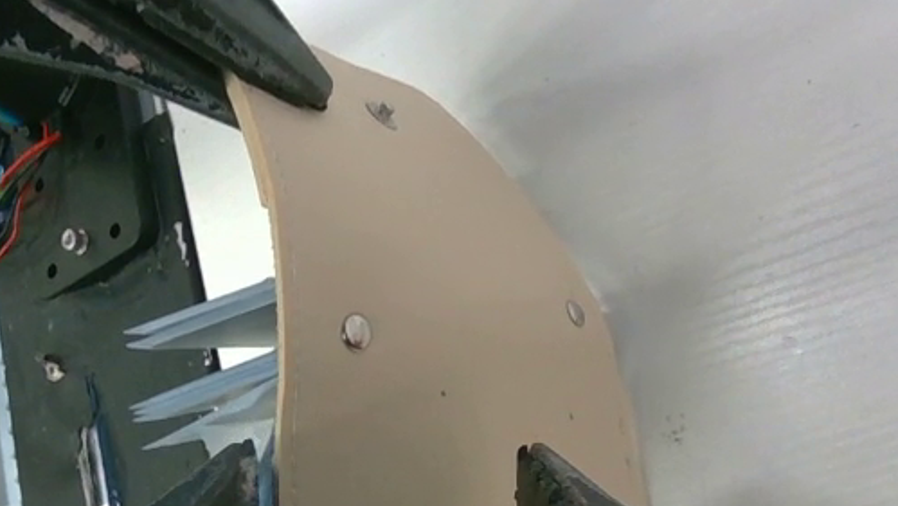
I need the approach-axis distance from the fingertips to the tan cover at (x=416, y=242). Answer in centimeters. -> 3.4 cm
